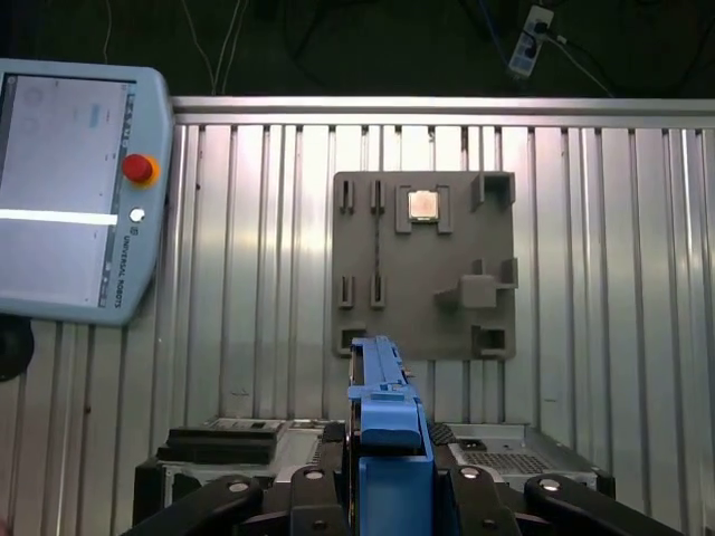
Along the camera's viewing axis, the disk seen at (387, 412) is 130 mm out.
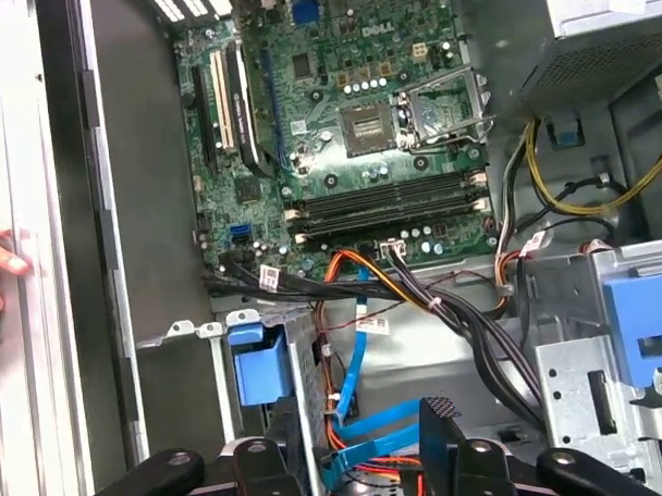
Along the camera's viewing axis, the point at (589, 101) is 312 mm out.
